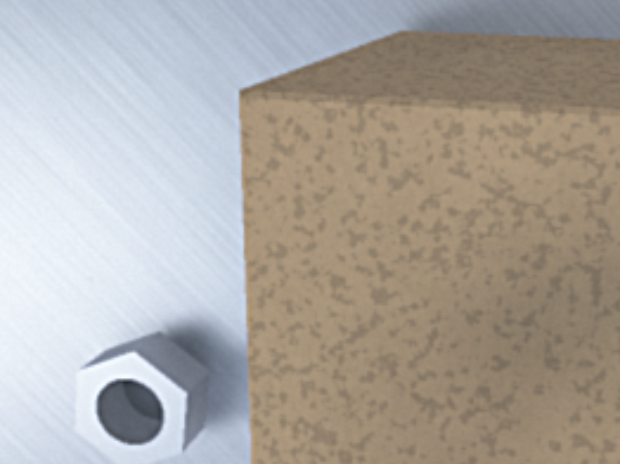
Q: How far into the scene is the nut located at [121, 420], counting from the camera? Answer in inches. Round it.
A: Roughly 10 in
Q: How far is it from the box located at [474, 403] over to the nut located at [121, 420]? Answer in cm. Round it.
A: Roughly 14 cm
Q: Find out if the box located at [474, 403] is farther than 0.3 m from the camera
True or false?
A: False
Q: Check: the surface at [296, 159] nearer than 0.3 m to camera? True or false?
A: True
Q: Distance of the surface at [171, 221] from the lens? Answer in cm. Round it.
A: Roughly 25 cm
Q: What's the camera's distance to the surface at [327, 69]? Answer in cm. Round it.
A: Roughly 15 cm
